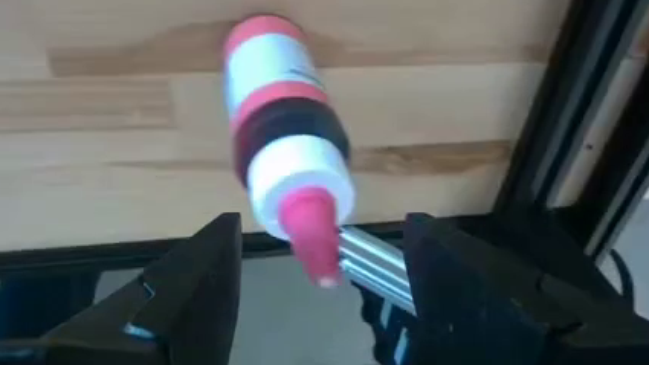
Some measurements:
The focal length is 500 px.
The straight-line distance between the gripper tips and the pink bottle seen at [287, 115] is 2.1 inches.
